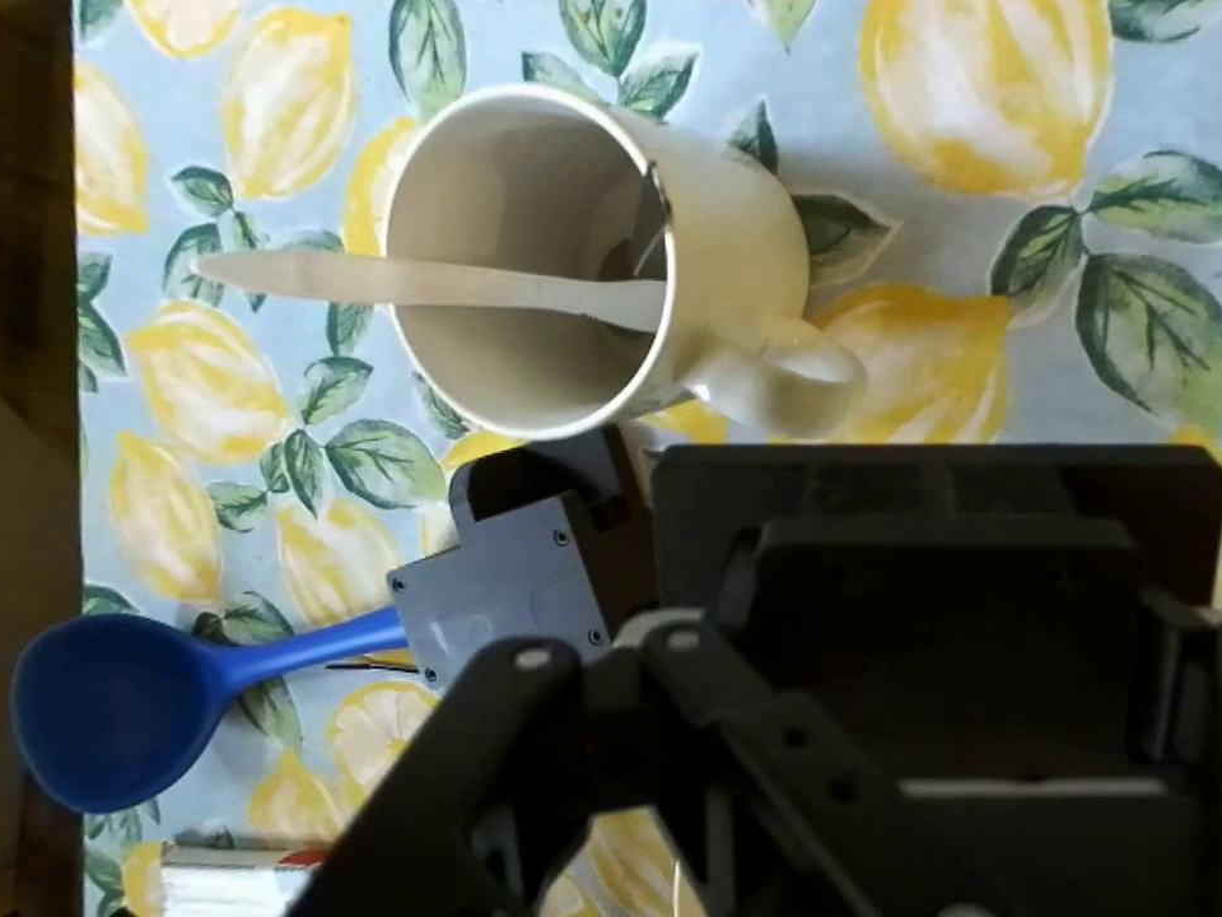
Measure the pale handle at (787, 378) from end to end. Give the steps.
True size: about 4.1 cm
Endpoints: (709, 340), (852, 411)
Size in the image = sqrt((852 - 709)^2 + (411 - 340)^2) = 160 px
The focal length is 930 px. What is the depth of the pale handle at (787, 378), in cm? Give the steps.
Distance = focal length * true size / size in the image = 930 * 4.1 / 160 = 23.8 cm
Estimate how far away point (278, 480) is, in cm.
41.1
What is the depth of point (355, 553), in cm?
40.2
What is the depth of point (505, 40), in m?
0.329
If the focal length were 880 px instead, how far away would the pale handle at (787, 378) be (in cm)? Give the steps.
Distance = focal length * true size / size in the image = 880 * 4.1 / 160 = 22.5 cm
